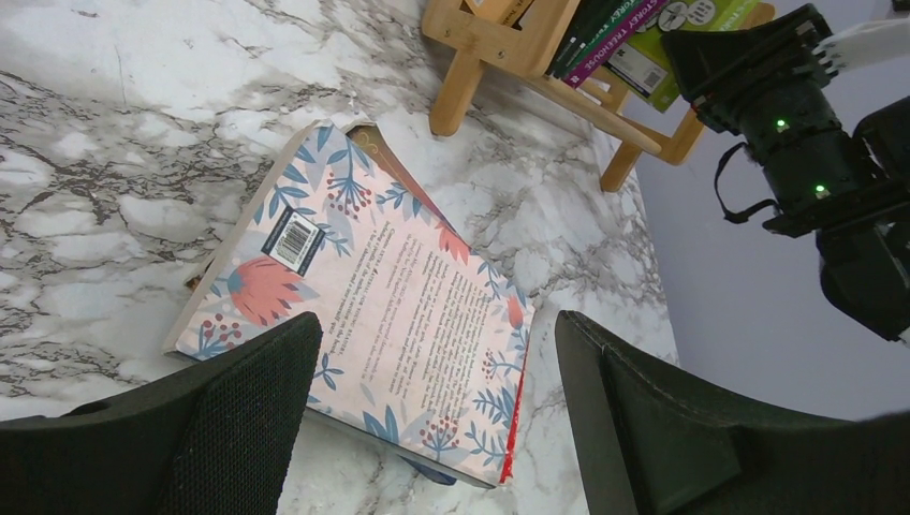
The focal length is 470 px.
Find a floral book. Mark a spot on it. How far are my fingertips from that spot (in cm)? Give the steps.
Where the fingertips would meet: pixel (437, 321), depth ≈ 14.9 cm
Floral book: pixel (339, 251), depth ≈ 23.3 cm
Forward = object depth − fingertip depth = 23.3 − 14.9 = 8.4 cm
Right of the fingertips ≈ -5.3 cm
Down from the fingertips ≈ -2.4 cm
Straight-line distance = √(forward² + right² + down²) = √(8.4² + (-5.3)² + (-2.4)²) = 10.2 cm
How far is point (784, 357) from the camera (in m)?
0.688
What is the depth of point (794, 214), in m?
0.338
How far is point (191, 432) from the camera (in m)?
0.075
